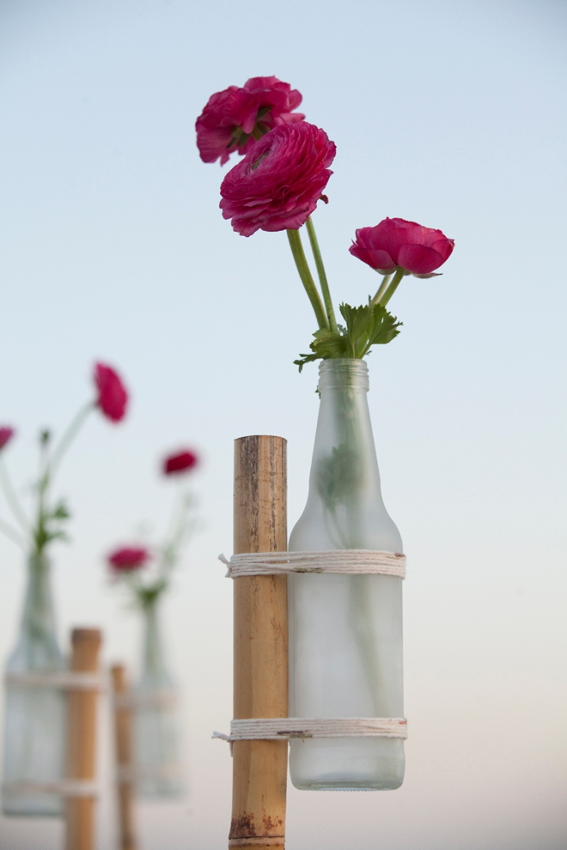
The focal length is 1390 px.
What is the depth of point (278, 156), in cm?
81.5
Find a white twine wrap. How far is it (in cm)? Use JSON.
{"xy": [313, 727], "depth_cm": 80.1}
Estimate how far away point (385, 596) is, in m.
0.826
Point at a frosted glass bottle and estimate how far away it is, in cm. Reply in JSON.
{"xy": [344, 603], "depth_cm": 81.5}
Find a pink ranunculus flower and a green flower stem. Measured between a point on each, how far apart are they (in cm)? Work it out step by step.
Pink ranunculus flower: pixel (278, 179), depth ≈ 81.6 cm
Green flower stem: pixel (321, 276), depth ≈ 85.7 cm
Difference in the image plane ≈ 5.8 cm
Depth difference = 85.7 - 81.6 = 4.1 cm
Total distance = √(difference in the image plane² + depth difference²) = √(5.8² + 4.1²) = 7.1 cm
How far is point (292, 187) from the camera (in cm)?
81.9
